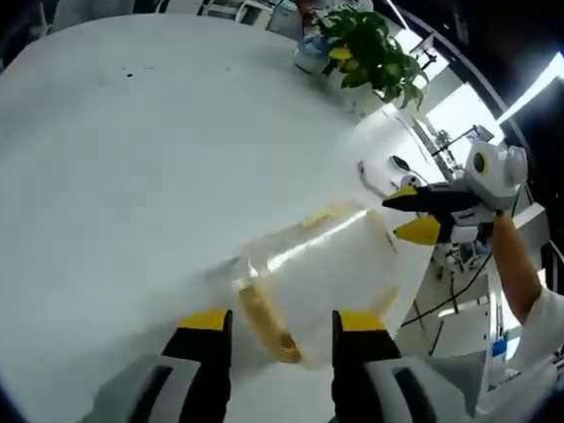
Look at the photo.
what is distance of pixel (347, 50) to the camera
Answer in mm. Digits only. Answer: 405
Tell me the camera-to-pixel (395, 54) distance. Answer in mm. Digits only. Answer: 386
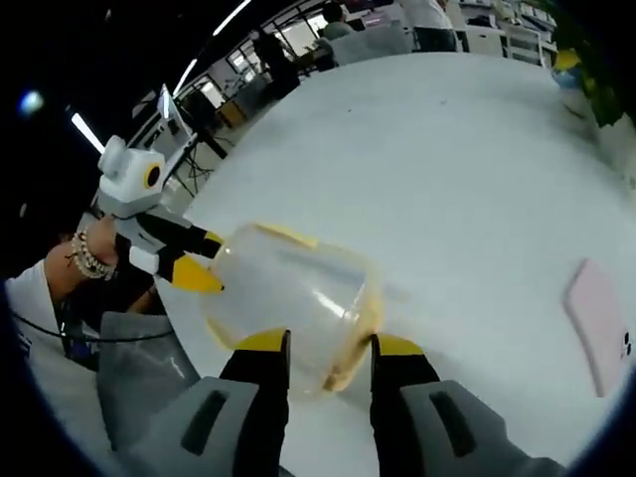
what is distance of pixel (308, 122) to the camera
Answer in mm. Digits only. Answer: 481
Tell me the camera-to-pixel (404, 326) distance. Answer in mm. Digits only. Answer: 165
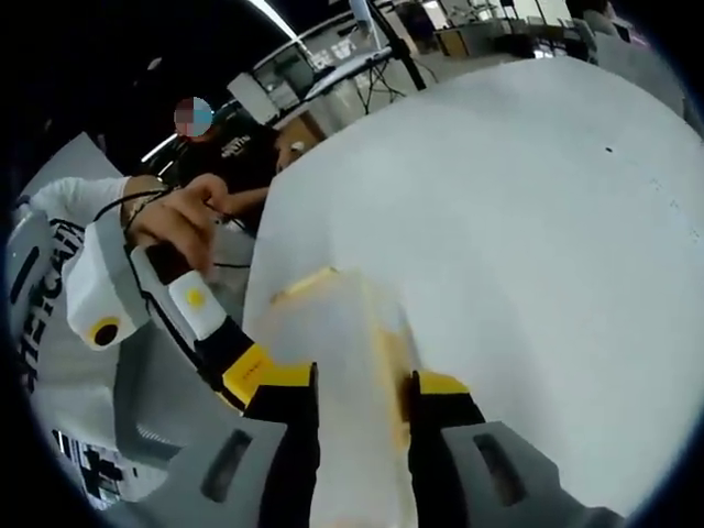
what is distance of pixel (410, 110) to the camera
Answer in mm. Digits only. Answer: 431
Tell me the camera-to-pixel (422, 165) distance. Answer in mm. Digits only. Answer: 296
